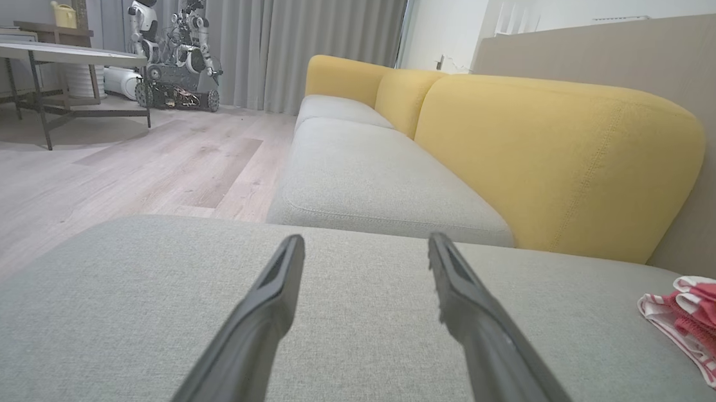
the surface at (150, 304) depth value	11.2 in.
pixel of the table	(49, 54)
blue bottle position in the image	Not in the image.
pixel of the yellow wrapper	Not in this picture.
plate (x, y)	Plate not visible.
